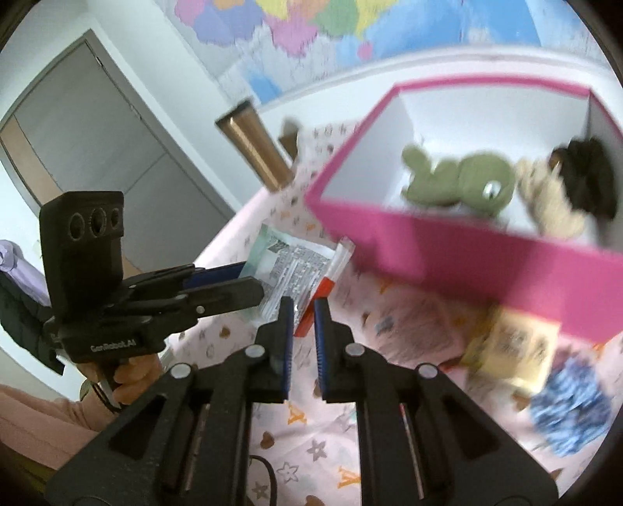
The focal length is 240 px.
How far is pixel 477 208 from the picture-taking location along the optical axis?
172 millimetres

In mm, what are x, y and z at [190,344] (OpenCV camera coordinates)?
(-159, 143, 295)

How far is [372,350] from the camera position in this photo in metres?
0.08

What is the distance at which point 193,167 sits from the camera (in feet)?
4.16

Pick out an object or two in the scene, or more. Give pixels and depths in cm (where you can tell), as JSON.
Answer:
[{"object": "gold cylinder", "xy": [257, 152], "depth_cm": 43.0}, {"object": "yellow packet", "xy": [514, 346]}, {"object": "grey door", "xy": [97, 136]}, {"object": "brown-and-black plush dog", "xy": [587, 178]}, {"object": "green plush frog", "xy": [463, 183], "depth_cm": 17.6}, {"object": "pink box", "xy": [467, 265], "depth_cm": 11.9}]

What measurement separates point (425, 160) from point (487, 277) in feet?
0.42

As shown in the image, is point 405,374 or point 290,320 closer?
point 405,374

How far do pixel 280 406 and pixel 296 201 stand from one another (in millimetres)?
320

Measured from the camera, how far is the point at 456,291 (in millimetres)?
151

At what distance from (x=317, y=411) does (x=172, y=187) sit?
54.59 inches

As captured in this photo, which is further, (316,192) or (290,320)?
(316,192)

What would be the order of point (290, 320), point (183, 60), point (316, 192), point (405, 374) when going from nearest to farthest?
point (405, 374), point (290, 320), point (316, 192), point (183, 60)

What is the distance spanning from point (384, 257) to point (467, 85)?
24.4 cm

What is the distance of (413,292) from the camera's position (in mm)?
192

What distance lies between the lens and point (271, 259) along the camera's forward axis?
14.3 centimetres

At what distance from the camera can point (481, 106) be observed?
19.7cm

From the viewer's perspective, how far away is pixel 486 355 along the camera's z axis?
10.7cm

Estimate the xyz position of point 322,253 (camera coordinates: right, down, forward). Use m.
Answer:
(0.011, 0.005, 0.129)
